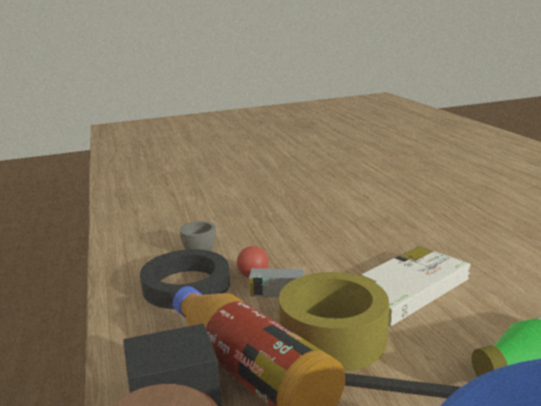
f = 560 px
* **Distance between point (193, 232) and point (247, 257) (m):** 0.135
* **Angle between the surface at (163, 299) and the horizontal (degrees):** 90
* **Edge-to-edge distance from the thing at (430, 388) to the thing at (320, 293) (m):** 0.006
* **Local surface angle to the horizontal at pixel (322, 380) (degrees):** 90
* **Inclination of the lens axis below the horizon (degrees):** 21
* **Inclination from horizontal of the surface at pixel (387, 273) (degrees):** 0
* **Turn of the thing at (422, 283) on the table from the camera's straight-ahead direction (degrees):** 50
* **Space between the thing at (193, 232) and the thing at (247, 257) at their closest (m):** 0.065
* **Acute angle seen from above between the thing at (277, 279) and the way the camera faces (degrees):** 83
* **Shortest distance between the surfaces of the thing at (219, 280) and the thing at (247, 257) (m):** 0.011
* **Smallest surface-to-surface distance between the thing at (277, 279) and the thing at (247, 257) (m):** 0.009
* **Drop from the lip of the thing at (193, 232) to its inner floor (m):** 0.033
